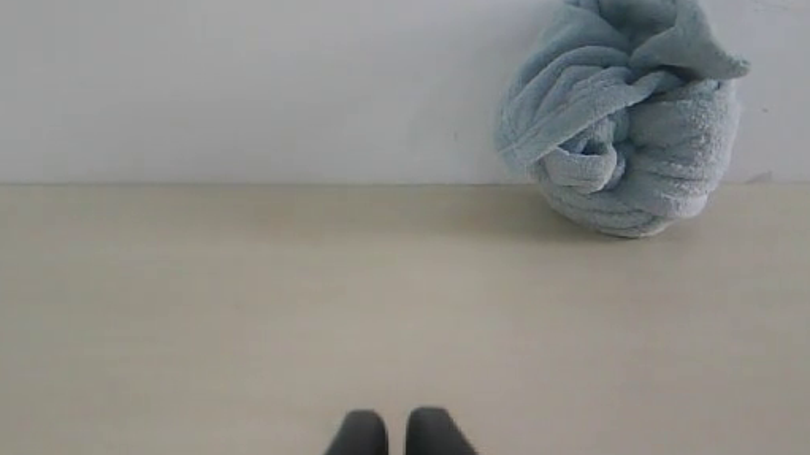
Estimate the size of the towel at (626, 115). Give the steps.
Actual size ≈ 17.4 cm
Edges: (566, 214), (696, 0)
Size in the image = √((696 − 566)² + (214 − 0)²) = 250 px
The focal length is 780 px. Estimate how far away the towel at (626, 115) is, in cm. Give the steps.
Depth = focal length × actual size / size in the image = 780 × 17.4 / 250 = 54.3 cm
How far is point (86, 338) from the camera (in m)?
0.49
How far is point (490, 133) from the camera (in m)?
0.68
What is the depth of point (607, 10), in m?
0.57
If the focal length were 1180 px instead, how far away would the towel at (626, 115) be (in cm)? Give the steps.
Depth = focal length × actual size / size in the image = 1180 × 17.4 / 250 = 82.1 cm
